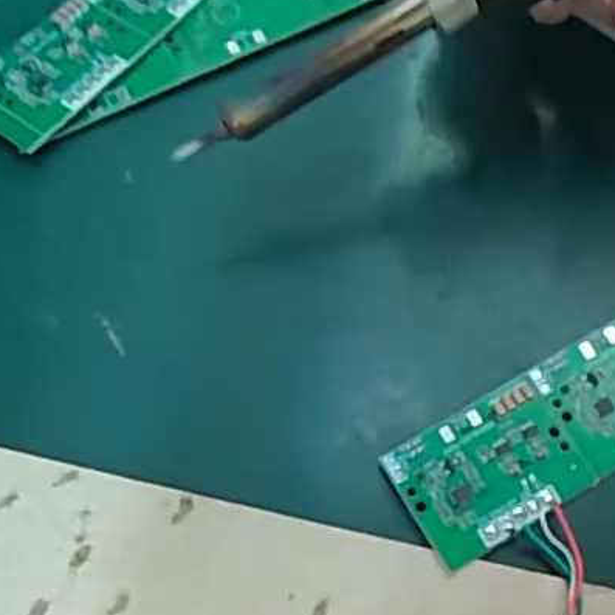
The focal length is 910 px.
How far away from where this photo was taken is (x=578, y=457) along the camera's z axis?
170mm

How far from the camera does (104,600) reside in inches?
6.48

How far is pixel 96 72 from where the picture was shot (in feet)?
0.68

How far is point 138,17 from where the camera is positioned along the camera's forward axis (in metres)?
0.21

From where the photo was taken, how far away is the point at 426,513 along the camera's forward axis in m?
0.17

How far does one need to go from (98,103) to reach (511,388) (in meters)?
0.11

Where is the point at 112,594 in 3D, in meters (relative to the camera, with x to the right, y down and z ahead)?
(-0.035, 0.052, 0.165)

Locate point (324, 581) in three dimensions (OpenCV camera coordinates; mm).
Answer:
(3, 50, 164)

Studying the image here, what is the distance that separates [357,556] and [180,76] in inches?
4.50

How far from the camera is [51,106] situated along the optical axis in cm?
20.4

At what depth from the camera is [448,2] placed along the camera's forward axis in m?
0.17

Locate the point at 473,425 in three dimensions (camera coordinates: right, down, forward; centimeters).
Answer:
(3.2, 2.3, 17.3)

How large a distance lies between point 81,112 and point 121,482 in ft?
0.27

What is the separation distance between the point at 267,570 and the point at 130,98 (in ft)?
0.35

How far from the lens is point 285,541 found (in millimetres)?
167

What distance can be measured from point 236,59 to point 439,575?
122mm

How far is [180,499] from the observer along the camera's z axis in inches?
6.69

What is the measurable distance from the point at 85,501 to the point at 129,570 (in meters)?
0.01
